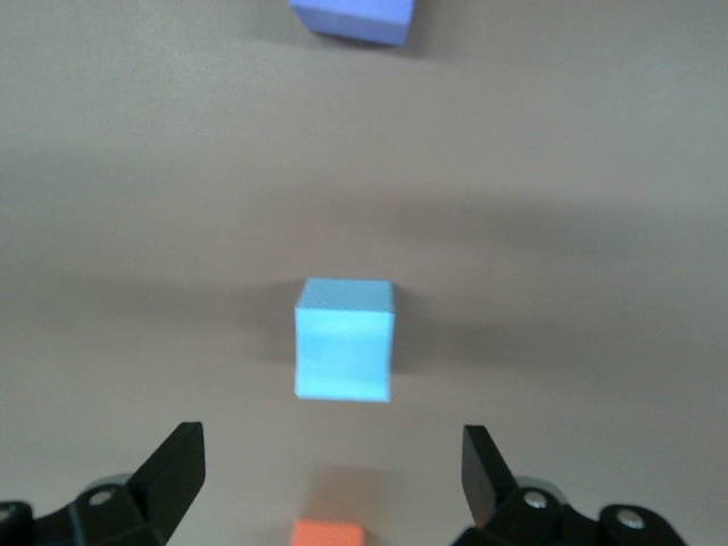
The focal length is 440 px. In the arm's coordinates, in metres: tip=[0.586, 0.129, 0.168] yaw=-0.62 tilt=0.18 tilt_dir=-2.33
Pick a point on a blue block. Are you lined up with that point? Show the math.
Blue block: pixel (344, 339)
Spot straight below the gripper: (351, 322)
Error right in the picture ≈ -0.005 m
Error up in the picture ≈ -0.011 m
Picture right, in the arm's axes = (cos(yaw), sin(yaw)) = (cos(-0.62), sin(-0.62)) = (0.814, -0.581)
Picture up, in the arm's axes = (-sin(yaw), cos(yaw)) = (0.581, 0.814)
Move = error right × picture right + error up × picture up = -0.005 × (0.814, -0.581) + (-0.011) × (0.581, 0.814) = (-0.010, -0.006) m
Target = tip + move = (0.586, 0.129) + (-0.010, -0.006) = (0.576, 0.123) m
Length of the move = √((-0.010)² + (-0.006)²) = 0.012 m
Lined up (within 0.02 m)? 0.012 < 0.02, so yes
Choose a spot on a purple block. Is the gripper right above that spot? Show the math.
Purple block: pixel (354, 18)
Spot straight below the gripper: (351, 322)
Error right in the picture ≈ 0.005 m
Error up in the picture ≈ 0.166 m
Picture right, in the arm's axes = (cos(yaw), sin(yaw)) = (cos(-0.62), sin(-0.62)) = (0.814, -0.581)
Picture up, in the arm's axes = (-sin(yaw), cos(yaw)) = (0.581, 0.814)
Move = error right × picture right + error up × picture up = 0.005 × (0.814, -0.581) + 0.166 × (0.581, 0.814) = (0.101, 0.132) m
Target = tip + move = (0.586, 0.129) + (0.101, 0.132) = (0.687, 0.261) m
Length of the move = √(0.101² + 0.132²) = 0.166 m
Lined up (within 0.02 m)? 0.166 ≥ 0.02, so no
